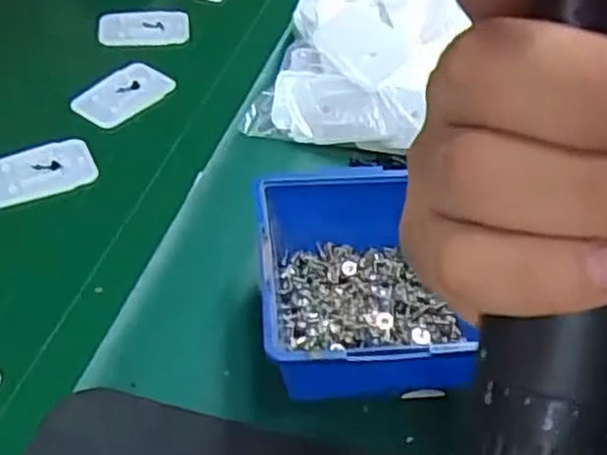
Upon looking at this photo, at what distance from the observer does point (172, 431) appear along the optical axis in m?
0.34

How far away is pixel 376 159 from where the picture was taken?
1.541 feet

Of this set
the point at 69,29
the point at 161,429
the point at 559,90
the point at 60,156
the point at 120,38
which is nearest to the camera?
the point at 559,90

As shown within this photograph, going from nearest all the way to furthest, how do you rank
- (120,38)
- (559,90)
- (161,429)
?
(559,90)
(161,429)
(120,38)

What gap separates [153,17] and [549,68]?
0.49 metres

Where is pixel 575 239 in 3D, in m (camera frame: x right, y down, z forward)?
(0.051, 0.002, 0.135)

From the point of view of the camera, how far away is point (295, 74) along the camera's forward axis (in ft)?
1.57

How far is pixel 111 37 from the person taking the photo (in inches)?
21.85

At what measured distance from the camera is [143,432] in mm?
333

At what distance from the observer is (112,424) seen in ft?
1.09

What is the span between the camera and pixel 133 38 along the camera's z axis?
0.56 meters

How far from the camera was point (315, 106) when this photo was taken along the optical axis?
0.47 meters

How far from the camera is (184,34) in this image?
56.3cm

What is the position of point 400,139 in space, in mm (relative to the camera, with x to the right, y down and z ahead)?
(62, -56, 460)

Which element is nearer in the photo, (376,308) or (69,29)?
(376,308)

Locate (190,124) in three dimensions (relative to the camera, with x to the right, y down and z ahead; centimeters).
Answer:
(-8.3, -7.5, 52.6)

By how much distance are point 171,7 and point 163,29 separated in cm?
4.4

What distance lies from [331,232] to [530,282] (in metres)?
0.26

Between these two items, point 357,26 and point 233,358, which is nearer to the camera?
point 233,358

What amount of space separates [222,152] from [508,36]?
336mm

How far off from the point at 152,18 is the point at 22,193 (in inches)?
7.98

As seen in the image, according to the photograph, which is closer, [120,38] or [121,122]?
[121,122]

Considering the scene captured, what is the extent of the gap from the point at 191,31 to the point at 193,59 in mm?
38
